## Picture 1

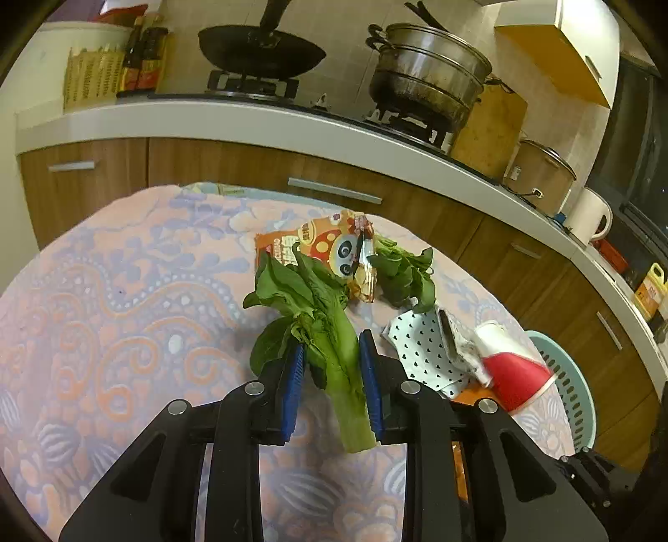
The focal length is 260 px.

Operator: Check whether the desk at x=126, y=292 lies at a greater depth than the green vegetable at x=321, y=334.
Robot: Yes.
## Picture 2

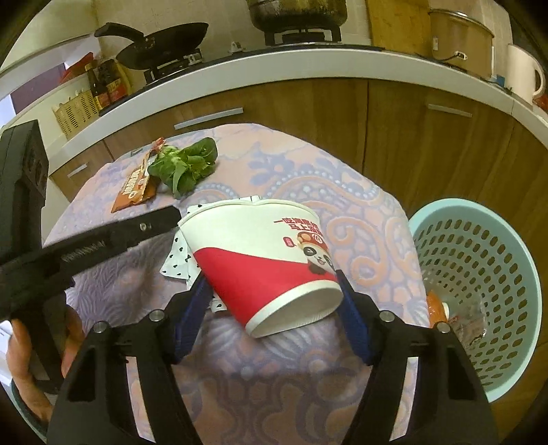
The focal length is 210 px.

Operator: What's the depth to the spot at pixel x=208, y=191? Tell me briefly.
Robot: About 8 inches from the camera.
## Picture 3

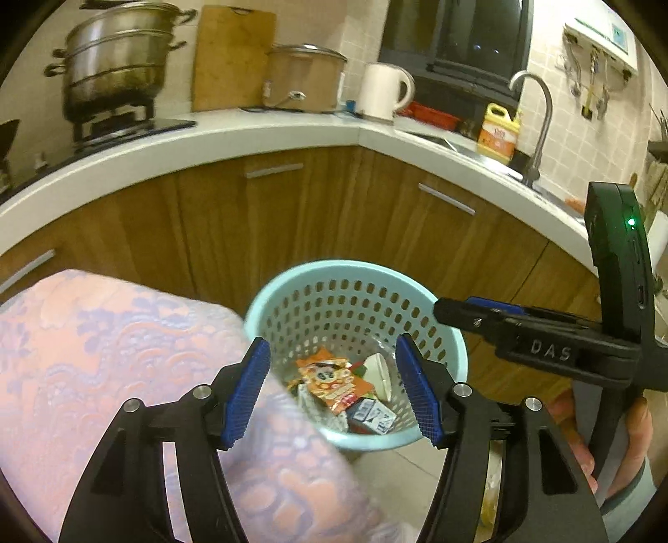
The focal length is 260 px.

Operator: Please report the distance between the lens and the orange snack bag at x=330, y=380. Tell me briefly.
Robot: It's 15 inches away.
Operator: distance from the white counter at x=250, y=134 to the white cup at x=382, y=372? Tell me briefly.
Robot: Best guess: 18 inches.
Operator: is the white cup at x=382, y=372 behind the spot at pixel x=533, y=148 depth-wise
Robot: No.
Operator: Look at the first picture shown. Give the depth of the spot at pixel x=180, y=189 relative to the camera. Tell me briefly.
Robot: It's 9 inches away.
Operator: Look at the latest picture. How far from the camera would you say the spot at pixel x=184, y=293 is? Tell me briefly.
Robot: Approximately 18 inches.
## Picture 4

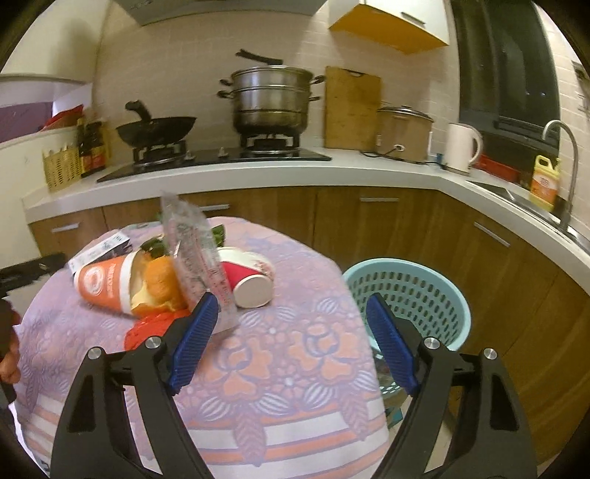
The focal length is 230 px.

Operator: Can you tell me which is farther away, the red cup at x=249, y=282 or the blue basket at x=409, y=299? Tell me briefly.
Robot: Farther: the blue basket
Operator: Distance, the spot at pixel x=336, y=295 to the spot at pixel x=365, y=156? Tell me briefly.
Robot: About 28 inches apart.
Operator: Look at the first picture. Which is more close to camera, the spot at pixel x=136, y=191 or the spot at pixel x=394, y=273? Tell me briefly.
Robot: The spot at pixel x=394, y=273 is the nearer one.
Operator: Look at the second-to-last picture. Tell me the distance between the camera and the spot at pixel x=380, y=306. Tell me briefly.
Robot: Looks like 16 inches.
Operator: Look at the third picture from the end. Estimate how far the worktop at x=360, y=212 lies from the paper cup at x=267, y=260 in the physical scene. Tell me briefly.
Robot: Estimated: 4 inches.
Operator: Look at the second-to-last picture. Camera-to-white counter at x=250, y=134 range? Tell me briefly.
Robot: About 15 inches.
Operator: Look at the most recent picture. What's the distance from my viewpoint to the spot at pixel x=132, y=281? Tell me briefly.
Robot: The spot at pixel x=132, y=281 sits about 9 inches away.
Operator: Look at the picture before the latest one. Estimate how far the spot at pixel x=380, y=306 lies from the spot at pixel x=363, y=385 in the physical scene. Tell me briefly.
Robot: Somewhere around 5 inches.
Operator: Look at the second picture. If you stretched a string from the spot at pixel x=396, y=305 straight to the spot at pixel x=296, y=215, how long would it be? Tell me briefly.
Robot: My estimate is 3 inches.
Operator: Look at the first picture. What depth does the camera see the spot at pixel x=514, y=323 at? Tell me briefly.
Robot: I'd estimate 10 inches.
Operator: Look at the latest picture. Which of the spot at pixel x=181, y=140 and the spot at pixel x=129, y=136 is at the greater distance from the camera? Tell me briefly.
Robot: I think the spot at pixel x=181, y=140.
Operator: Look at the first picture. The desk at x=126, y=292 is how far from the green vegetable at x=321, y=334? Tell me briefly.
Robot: Estimated: 6 inches.
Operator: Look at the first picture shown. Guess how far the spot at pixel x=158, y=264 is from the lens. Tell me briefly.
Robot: I'd say 7 inches.
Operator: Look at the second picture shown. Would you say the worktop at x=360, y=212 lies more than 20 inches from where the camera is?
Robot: No.
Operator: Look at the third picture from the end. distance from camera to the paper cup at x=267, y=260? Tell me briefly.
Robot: 4 inches, roughly.
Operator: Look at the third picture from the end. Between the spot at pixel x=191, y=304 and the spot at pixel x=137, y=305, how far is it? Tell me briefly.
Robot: About 4 inches.
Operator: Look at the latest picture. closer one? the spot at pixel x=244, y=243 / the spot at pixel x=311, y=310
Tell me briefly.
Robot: It's the spot at pixel x=311, y=310.
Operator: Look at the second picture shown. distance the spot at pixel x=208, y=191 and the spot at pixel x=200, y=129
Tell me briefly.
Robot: ~9 inches
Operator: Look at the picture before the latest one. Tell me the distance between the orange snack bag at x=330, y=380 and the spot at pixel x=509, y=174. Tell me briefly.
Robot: Somewhere around 34 inches.
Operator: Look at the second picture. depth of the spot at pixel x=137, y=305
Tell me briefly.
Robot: Roughly 5 inches from the viewpoint.
